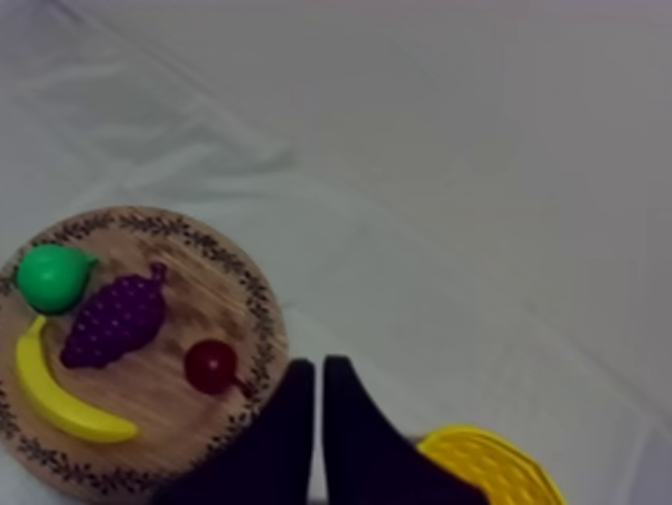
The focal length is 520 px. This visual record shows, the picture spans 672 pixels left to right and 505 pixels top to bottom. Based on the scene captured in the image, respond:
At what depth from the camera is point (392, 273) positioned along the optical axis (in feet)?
1.92

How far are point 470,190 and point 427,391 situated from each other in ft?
0.75

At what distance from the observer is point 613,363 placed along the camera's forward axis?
58.2cm

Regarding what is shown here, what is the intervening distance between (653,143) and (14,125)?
0.74 meters

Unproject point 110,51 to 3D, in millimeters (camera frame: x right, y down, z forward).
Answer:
(-332, -296, 676)

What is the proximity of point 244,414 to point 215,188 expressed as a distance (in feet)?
0.88

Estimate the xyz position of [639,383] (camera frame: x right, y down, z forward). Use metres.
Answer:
(0.390, 0.168, 0.574)

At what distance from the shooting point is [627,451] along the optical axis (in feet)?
1.73

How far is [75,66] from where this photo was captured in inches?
25.34

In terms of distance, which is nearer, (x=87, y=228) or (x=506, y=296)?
(x=87, y=228)

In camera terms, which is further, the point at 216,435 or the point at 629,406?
the point at 629,406

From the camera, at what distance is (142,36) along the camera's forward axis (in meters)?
0.69

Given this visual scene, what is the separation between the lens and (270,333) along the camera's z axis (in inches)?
19.40

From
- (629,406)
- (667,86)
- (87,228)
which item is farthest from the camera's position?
(629,406)

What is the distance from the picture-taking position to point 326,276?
561mm

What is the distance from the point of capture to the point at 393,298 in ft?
1.86

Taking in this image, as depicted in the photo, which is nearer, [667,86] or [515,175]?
[667,86]

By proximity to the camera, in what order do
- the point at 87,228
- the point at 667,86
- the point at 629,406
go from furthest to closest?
the point at 629,406 → the point at 87,228 → the point at 667,86

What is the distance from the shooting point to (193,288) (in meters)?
0.51

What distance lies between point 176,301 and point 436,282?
290 mm

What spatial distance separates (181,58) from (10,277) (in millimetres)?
394

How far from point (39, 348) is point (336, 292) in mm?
305

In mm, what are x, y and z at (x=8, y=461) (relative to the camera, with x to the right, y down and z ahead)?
(-285, 181, 362)
